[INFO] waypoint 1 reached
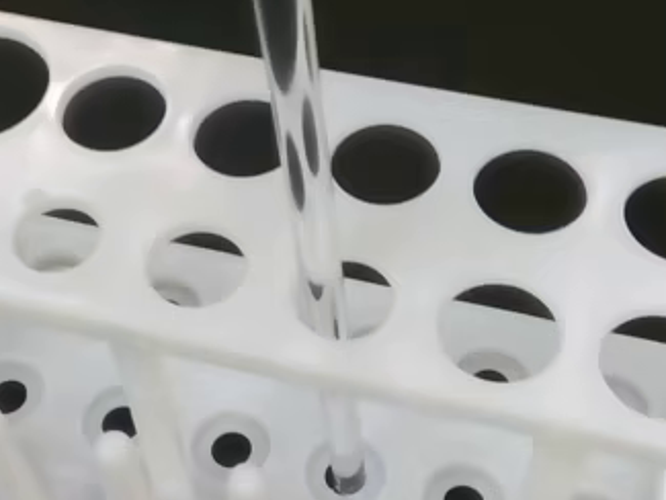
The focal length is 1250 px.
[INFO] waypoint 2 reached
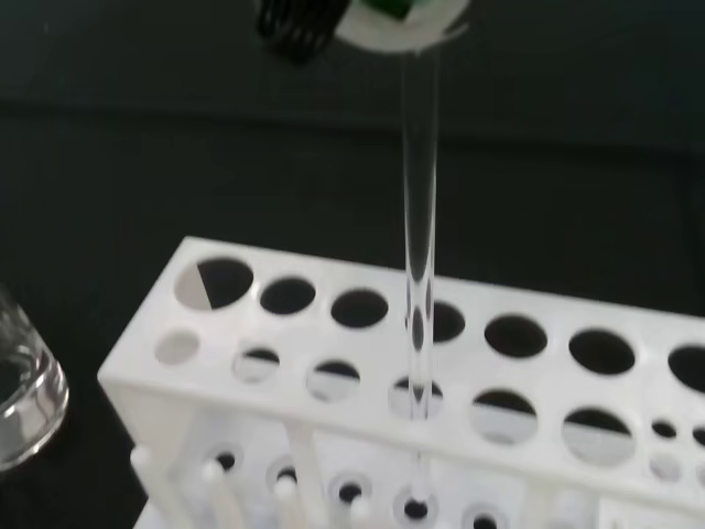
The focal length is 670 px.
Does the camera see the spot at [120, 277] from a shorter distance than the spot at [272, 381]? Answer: no
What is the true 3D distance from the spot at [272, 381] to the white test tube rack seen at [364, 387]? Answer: Somewhere around 3.1 centimetres.
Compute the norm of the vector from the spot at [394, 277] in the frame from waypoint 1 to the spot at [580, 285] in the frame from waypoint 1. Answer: I'd say 3.3 centimetres.
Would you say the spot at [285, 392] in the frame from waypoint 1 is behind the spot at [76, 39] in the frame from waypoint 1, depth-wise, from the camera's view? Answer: yes
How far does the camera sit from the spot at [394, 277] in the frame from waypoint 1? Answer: It's 22.9 centimetres away.
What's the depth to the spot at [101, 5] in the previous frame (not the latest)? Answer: Its depth is about 39.3 centimetres.
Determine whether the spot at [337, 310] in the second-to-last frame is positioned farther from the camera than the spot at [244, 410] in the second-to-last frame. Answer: no
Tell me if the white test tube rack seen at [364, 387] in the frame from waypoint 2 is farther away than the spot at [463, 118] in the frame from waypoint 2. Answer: no
